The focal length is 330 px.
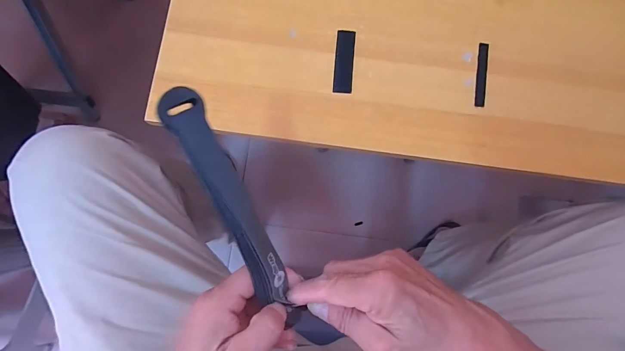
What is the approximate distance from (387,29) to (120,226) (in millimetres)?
332

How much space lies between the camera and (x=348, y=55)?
0.341m

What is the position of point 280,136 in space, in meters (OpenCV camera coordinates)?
(-0.031, -0.038, 0.319)

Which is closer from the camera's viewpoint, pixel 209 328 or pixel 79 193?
pixel 209 328

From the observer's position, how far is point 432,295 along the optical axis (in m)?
0.240

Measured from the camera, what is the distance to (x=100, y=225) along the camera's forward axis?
30.2 cm

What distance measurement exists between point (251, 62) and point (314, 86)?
69 millimetres

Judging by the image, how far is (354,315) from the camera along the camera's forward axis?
246mm

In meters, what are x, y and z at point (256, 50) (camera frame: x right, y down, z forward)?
(-0.057, -0.128, 0.338)

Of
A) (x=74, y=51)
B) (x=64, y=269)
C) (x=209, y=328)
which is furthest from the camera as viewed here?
(x=74, y=51)

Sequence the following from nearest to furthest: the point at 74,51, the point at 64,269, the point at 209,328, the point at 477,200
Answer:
the point at 209,328 → the point at 64,269 → the point at 477,200 → the point at 74,51

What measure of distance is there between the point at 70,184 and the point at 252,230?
18.7cm

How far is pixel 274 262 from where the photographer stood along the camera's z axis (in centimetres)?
25.4

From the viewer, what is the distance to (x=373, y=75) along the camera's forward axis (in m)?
0.337

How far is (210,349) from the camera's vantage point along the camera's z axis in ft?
0.720

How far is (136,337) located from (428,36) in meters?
0.415

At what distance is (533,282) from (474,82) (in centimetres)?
23.5

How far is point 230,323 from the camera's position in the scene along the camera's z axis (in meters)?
0.231

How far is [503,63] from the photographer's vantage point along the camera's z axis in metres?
0.341

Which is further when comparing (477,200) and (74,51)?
(74,51)

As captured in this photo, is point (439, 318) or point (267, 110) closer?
point (439, 318)

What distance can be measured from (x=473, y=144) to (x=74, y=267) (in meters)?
0.397

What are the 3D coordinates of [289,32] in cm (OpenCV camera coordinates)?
(-2.4, -15.0, 34.5)
